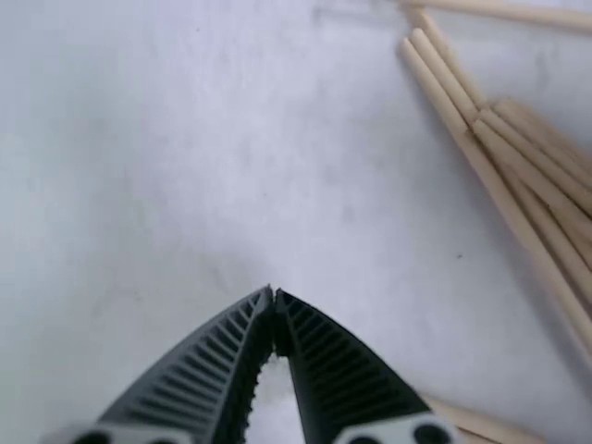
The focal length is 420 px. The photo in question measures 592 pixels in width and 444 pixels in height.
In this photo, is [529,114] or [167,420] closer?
[167,420]

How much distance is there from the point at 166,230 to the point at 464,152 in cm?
11.9

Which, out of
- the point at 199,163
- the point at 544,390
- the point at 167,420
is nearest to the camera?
the point at 167,420

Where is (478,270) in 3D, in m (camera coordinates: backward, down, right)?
(-0.148, 0.017, 0.064)

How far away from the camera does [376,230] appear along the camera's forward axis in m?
0.155

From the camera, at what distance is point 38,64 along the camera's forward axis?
193mm

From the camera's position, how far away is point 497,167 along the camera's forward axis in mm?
148

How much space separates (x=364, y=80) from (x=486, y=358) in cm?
11.1

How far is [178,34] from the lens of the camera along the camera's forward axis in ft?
0.592

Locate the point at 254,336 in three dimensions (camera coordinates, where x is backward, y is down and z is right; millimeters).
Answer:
(-107, 29, -11)

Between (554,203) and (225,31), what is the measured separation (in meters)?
0.143

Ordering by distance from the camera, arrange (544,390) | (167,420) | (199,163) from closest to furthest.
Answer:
(167,420) → (544,390) → (199,163)

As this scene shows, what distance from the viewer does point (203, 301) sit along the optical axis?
0.163 meters

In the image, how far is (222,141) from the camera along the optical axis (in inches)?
6.62

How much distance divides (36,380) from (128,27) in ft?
0.517

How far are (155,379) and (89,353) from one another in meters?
0.102

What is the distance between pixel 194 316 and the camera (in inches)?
6.44

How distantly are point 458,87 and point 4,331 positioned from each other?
0.212 m

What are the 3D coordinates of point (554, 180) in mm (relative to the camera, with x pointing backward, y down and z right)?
(-142, -14, 88)

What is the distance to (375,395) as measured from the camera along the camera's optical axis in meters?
0.084

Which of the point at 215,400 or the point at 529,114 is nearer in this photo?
the point at 215,400

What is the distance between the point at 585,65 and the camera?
0.486ft
